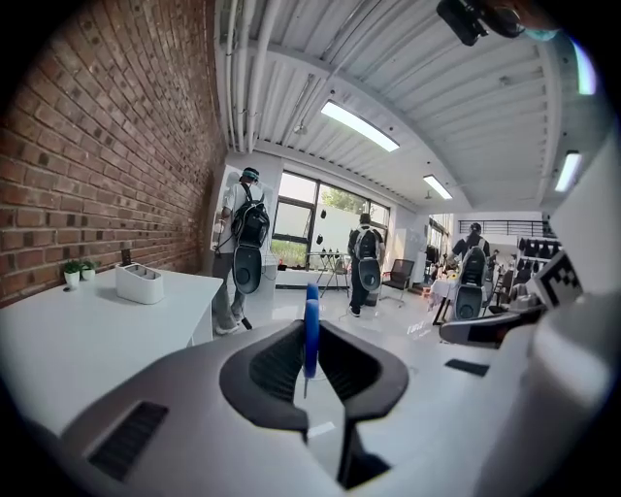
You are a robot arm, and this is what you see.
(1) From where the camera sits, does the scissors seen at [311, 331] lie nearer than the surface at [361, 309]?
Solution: Yes.
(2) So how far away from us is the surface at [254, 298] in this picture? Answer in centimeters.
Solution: That's 222.2 cm.
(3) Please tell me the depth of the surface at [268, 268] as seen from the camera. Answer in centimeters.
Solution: The surface at [268, 268] sits about 235.1 cm away.
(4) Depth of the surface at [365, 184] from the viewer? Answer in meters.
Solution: It's about 3.479 m away.
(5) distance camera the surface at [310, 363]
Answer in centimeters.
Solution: The depth is 8.8 cm.
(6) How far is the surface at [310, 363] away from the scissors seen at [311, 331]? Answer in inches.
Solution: It's about 1.0 in.
